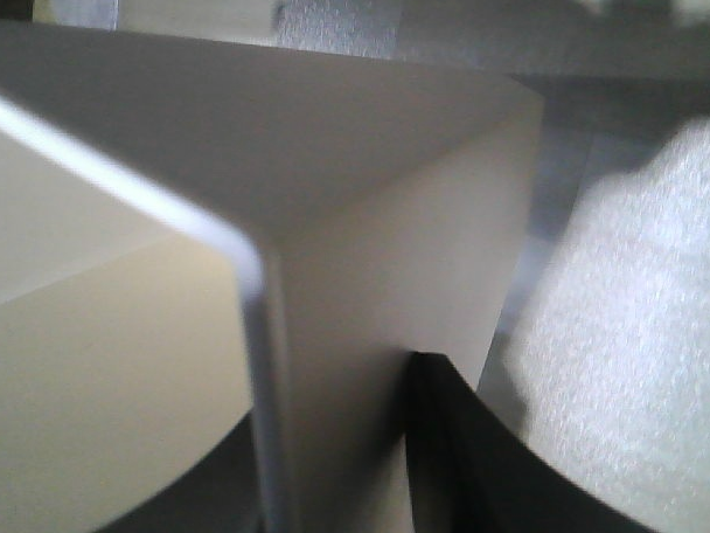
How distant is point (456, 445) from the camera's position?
8.1 cm

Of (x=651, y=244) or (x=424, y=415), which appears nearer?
(x=424, y=415)

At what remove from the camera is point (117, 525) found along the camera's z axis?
65 mm

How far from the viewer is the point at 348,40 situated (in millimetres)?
745

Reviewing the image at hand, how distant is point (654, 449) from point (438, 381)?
25.26 inches

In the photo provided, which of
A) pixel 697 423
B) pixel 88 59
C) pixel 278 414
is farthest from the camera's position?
pixel 697 423

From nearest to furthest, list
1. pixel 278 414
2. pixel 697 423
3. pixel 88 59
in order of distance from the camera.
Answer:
1. pixel 278 414
2. pixel 88 59
3. pixel 697 423

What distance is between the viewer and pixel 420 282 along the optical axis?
3.90 inches

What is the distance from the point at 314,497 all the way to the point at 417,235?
0.131 ft

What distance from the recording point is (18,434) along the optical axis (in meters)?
0.257

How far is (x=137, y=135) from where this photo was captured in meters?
0.066

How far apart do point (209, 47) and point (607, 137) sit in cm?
59.5

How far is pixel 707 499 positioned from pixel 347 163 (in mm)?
700

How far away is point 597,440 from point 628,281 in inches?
7.21

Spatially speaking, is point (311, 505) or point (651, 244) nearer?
point (311, 505)

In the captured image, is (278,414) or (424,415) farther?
(424,415)

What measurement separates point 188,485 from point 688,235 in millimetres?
638

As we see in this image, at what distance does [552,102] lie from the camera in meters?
0.635

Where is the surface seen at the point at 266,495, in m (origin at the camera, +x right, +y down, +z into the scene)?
(-0.010, 0.027, 0.068)

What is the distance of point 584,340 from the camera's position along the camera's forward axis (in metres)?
0.651

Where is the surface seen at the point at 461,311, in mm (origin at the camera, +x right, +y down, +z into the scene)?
(26, 11, 141)

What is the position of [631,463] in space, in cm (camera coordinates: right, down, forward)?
(30.4, 21.7, 64.1)

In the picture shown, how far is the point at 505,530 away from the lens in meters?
0.063
